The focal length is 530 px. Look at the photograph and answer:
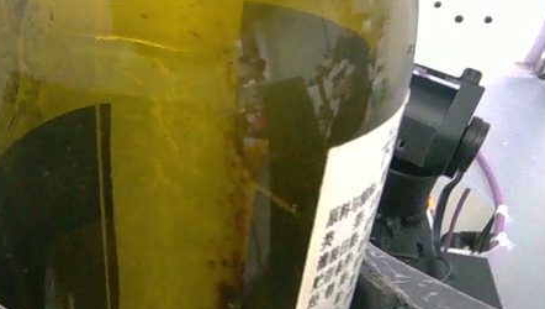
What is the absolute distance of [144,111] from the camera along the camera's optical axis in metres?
0.06

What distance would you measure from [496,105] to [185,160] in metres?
0.65

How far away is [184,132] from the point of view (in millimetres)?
61

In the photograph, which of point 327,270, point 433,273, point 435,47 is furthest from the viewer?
point 433,273

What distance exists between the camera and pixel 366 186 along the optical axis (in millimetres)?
76

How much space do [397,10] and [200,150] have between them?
3.2cm

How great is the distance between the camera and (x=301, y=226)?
71 millimetres

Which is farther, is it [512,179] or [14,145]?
[512,179]

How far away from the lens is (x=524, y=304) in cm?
44.7

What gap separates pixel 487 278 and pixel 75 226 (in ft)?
1.47

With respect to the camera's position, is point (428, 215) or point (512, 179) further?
point (512, 179)

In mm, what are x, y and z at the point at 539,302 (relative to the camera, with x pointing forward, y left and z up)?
(451, -207, -116)

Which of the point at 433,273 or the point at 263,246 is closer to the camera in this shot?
the point at 263,246

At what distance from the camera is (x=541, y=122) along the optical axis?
640 mm

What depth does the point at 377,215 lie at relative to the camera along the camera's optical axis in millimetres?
477

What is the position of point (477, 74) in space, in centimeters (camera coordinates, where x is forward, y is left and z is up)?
(39.1, -13.9, 5.5)

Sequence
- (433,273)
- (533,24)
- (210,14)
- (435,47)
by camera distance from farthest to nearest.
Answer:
(533,24) > (433,273) > (435,47) > (210,14)

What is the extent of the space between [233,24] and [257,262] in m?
0.03

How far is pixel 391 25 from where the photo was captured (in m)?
0.07

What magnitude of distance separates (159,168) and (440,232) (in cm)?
45.8

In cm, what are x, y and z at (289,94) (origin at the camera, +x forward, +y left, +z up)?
(6.3, -0.2, 0.7)

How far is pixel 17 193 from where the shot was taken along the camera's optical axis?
0.06 metres
